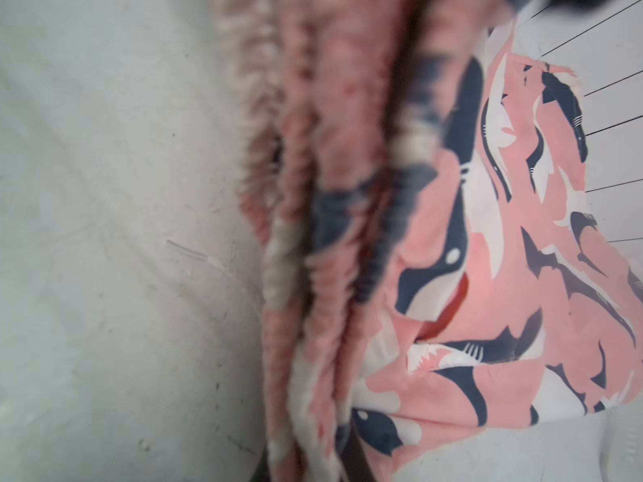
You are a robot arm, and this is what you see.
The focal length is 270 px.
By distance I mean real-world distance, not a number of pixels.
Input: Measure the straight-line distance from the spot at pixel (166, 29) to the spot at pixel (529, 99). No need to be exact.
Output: 23 cm
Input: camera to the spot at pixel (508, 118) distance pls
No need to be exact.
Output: 18 cm
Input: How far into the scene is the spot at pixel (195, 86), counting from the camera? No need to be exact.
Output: 10 cm
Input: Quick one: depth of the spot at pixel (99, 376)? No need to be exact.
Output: 7 cm
